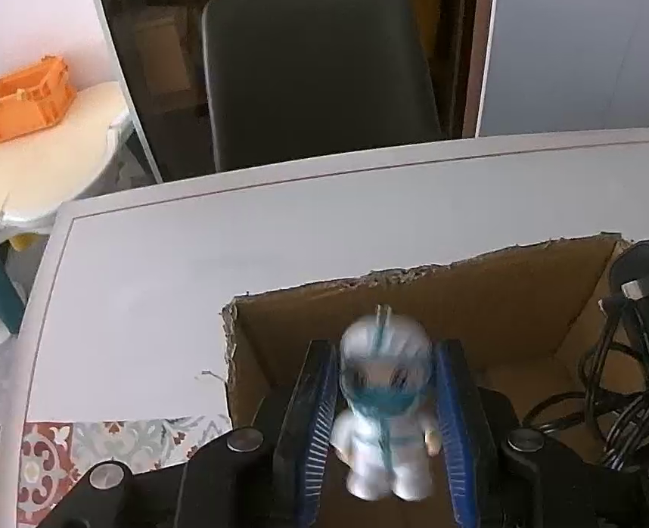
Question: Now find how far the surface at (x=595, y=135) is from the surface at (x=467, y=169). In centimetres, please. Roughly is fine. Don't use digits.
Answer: twenty-one centimetres

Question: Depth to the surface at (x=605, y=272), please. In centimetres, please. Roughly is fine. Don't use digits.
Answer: twenty-six centimetres

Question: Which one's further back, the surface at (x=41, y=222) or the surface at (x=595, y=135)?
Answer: the surface at (x=41, y=222)

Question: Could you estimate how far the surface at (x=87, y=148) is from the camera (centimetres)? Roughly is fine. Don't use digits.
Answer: one hundred six centimetres

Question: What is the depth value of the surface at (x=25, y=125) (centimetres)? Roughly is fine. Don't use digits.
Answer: one hundred thirteen centimetres

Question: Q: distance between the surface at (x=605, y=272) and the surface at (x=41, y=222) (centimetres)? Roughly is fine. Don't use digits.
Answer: one hundred ten centimetres

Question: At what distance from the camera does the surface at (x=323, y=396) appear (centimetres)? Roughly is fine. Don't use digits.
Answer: ten centimetres

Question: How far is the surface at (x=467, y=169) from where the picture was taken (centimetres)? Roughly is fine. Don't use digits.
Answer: fifty-one centimetres

